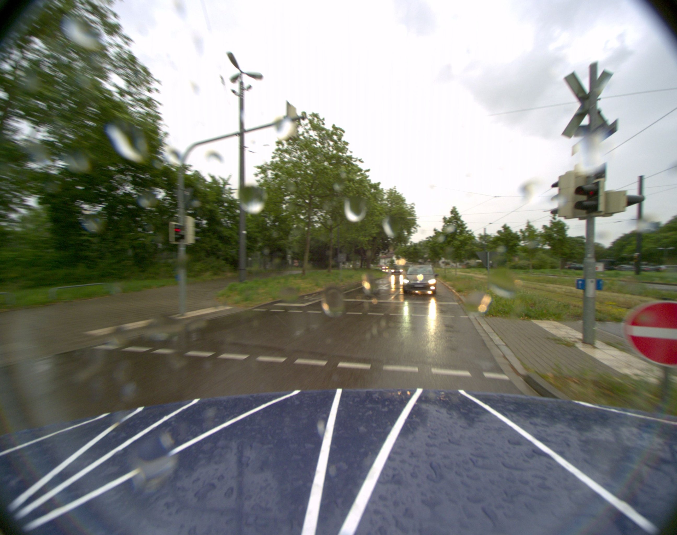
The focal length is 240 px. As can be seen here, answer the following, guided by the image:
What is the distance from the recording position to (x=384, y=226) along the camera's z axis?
1739 inches

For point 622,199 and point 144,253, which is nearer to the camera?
point 622,199

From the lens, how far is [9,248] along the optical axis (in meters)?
16.3

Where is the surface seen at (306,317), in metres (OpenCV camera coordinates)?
(-1.11, 1.57, 7.96)

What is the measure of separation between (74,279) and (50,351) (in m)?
12.7

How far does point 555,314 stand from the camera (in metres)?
7.67

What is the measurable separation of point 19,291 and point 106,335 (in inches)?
376

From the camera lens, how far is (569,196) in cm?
449

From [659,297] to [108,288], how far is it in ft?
85.8

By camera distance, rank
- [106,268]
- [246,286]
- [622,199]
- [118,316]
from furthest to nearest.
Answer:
1. [106,268]
2. [246,286]
3. [118,316]
4. [622,199]

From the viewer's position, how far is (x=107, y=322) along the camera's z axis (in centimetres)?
687

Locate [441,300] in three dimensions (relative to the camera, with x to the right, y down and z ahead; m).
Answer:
(4.89, 1.46, 11.49)

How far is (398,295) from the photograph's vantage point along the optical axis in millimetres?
13873

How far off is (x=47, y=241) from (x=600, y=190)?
1104 inches

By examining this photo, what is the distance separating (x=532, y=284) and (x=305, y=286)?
61.6ft

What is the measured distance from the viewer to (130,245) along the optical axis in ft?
49.8

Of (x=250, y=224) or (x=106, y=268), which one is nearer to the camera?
(x=106, y=268)

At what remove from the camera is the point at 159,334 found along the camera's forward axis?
609cm

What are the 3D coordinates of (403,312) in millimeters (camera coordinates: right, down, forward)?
(2283, 1516, 8580)

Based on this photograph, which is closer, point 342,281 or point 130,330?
point 130,330

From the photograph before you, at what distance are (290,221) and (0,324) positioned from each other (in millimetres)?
21677

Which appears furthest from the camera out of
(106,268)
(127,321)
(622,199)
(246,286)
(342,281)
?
(342,281)

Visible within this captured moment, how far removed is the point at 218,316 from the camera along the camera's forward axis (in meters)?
8.14
